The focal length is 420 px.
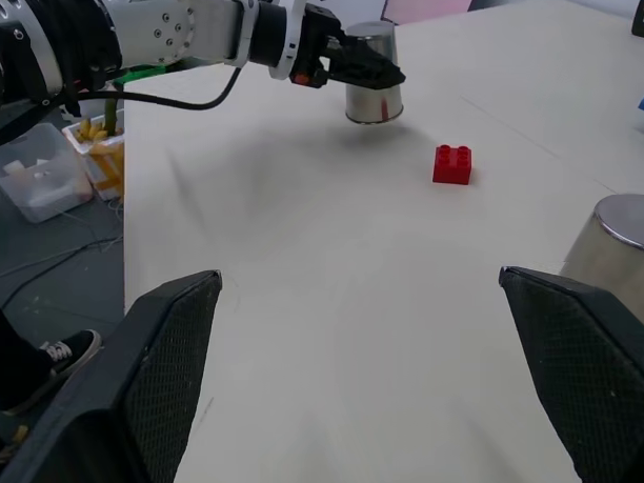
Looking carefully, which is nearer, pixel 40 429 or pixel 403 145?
pixel 40 429

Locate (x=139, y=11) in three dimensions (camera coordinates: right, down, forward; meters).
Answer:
(-0.128, -0.161, 0.289)

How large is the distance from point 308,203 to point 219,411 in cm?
18.9

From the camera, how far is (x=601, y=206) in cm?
21.2

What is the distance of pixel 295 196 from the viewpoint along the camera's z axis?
36.8 cm

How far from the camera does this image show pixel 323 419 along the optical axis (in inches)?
8.58

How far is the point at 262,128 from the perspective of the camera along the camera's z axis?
46.6cm

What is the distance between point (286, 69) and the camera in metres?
0.37

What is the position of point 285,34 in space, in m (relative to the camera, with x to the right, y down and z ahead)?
(-0.031, -0.174, 0.349)

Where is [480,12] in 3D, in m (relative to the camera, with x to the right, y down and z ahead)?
(0.299, -0.433, 0.783)

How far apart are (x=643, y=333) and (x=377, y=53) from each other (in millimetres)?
367

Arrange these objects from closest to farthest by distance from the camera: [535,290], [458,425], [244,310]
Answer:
1. [535,290]
2. [458,425]
3. [244,310]

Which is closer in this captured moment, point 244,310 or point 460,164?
point 244,310

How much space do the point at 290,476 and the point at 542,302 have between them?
0.16m

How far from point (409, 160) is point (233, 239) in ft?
0.61

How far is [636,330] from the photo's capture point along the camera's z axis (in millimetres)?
67

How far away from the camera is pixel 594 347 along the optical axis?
0.225ft

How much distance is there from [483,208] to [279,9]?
0.777 ft

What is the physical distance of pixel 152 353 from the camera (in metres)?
0.06

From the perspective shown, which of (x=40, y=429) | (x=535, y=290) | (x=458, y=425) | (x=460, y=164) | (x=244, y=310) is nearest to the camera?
(x=40, y=429)

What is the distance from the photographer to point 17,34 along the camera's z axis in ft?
0.81

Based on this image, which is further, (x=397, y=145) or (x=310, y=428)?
(x=397, y=145)

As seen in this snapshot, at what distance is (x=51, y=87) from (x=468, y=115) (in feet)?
1.29
